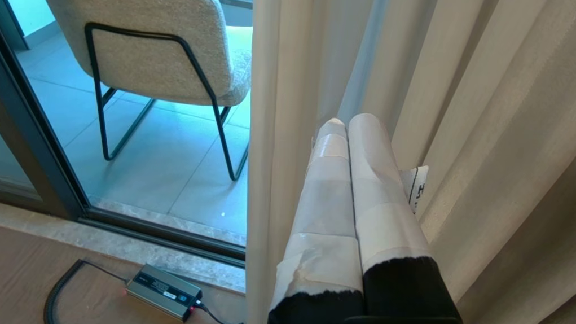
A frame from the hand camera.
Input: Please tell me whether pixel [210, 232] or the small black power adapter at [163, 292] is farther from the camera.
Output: pixel [210, 232]
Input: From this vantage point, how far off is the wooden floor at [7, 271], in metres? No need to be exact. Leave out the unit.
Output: 1.30
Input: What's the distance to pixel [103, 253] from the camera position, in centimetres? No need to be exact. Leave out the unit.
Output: 138
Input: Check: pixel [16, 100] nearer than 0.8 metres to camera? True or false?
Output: false
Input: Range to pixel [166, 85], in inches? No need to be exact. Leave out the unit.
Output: 54
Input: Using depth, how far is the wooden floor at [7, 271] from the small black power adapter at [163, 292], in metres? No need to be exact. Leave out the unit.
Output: 0.55
